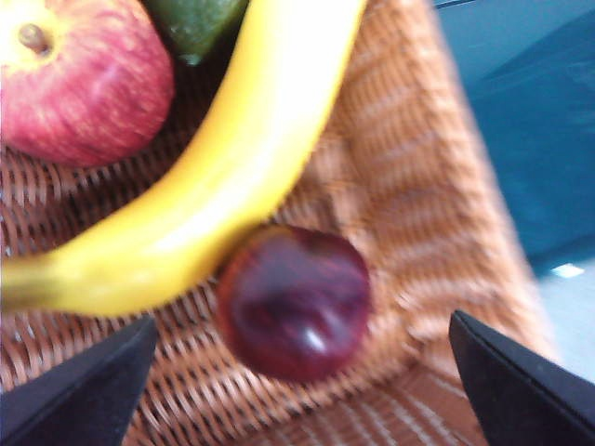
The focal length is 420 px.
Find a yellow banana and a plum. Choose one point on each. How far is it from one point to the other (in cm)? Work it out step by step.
Yellow banana: pixel (213, 176), depth ≈ 15.5 cm
Plum: pixel (293, 303), depth ≈ 13.7 cm
Gap across the image ≈ 5.3 cm
Depth gap = 15.5 - 13.7 = 1.8 cm
Distance = sqrt(gap across the image^2 + depth gap^2) = sqrt(5.3^2 + 1.8^2) = 5.6 cm
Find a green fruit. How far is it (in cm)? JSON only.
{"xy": [191, 23], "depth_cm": 16.1}
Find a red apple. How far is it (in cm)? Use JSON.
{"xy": [85, 85], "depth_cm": 13.2}
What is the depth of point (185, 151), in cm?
16.7
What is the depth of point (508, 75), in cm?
22.5
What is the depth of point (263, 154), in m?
0.15
